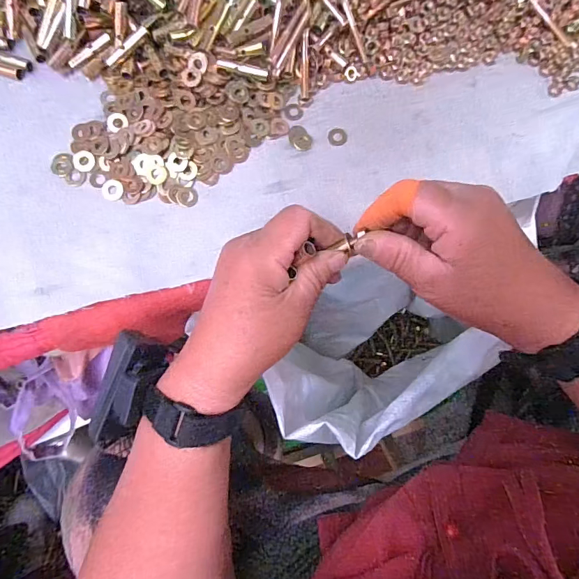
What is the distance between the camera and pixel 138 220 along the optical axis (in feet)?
1.070

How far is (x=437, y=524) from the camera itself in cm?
27.0

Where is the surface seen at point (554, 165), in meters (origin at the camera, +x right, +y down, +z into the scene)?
(0.236, -0.110, 0.357)

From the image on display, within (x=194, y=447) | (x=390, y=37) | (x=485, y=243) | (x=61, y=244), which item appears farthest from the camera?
(x=390, y=37)

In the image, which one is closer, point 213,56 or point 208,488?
point 208,488

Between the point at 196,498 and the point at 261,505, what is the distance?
13.2cm

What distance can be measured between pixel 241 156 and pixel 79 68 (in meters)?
0.163

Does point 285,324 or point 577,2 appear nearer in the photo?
point 285,324

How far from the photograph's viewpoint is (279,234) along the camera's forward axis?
23.5 centimetres

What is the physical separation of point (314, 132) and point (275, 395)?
23.9 centimetres

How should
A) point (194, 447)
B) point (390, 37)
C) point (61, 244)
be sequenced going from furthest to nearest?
point (390, 37)
point (61, 244)
point (194, 447)

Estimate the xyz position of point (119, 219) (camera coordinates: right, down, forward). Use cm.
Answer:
(-13.8, -5.7, 32.5)

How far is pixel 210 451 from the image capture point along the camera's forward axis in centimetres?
25.5

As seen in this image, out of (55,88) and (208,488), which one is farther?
(55,88)

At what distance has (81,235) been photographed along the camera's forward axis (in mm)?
319

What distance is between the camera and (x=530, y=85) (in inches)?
14.59

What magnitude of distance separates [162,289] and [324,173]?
0.167 m

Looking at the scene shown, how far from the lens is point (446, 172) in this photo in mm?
348

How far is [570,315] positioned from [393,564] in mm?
190

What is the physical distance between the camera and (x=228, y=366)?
0.233 meters

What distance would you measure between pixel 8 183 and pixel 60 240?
67 millimetres

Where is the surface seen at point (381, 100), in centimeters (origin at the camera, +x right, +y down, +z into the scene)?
(8.3, -17.0, 36.1)

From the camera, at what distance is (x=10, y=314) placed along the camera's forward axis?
0.984 ft
